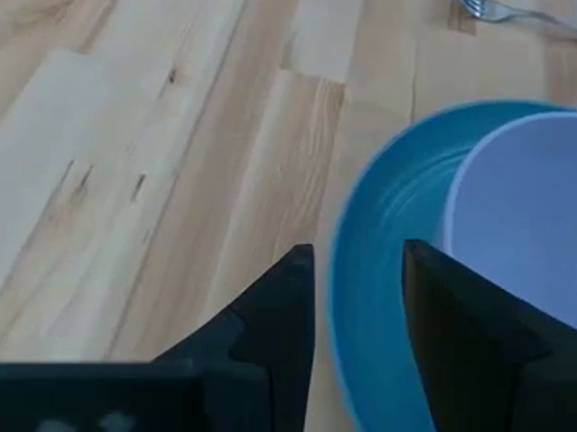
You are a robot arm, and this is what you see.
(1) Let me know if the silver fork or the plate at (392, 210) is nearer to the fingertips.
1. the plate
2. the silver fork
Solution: 1
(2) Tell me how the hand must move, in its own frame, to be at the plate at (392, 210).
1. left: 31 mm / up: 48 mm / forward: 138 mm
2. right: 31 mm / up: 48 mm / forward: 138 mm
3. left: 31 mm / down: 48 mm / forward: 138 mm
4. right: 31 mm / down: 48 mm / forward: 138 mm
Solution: 4
